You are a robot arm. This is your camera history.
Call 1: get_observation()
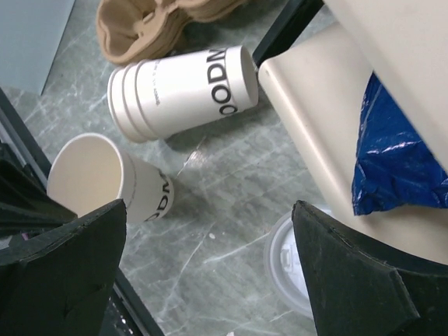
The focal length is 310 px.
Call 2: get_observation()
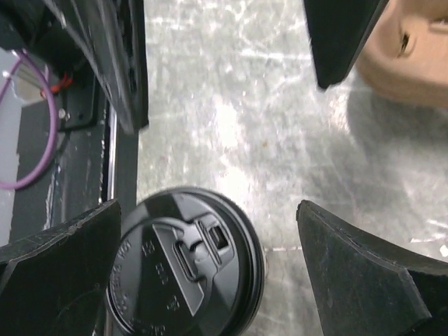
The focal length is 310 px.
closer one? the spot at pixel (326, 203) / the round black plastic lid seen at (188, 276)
The round black plastic lid seen at (188, 276)
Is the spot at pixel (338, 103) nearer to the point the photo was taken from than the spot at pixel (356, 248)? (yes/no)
No
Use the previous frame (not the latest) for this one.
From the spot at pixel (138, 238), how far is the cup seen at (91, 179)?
12.2 centimetres
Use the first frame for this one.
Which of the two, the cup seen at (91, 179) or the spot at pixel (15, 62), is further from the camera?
The spot at pixel (15, 62)
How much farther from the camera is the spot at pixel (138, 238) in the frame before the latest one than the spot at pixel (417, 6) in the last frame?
16.1 centimetres
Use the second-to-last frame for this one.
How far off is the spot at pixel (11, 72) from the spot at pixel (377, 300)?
59.4 centimetres
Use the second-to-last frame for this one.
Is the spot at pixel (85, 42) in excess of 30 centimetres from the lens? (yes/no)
Yes
